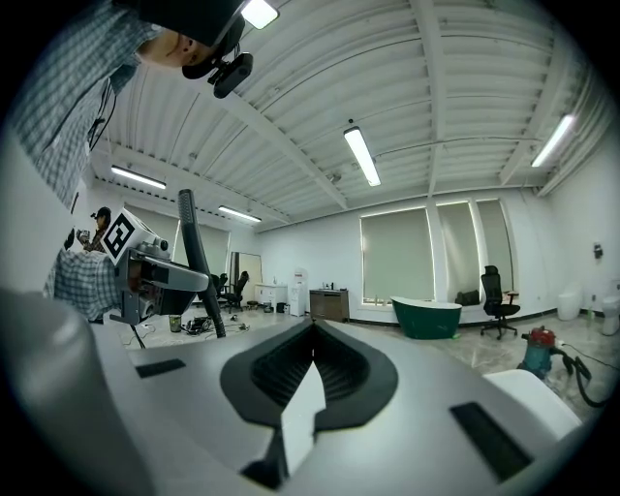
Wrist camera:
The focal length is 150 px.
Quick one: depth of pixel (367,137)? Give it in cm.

172.9 centimetres

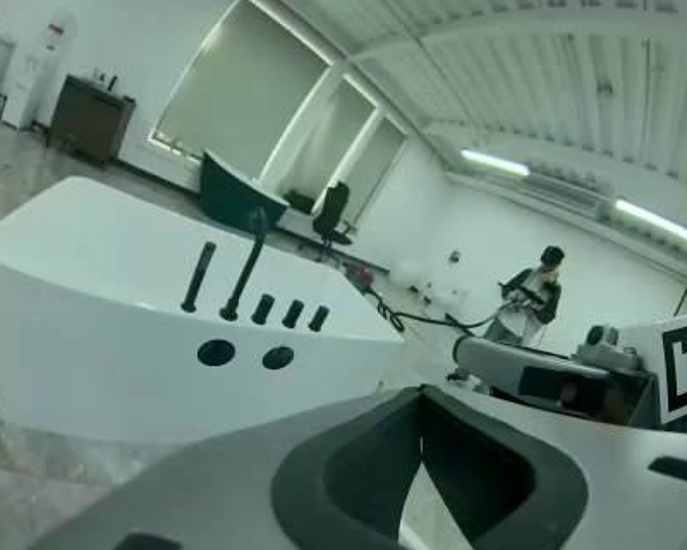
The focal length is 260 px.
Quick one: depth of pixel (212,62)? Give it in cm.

276.4 centimetres

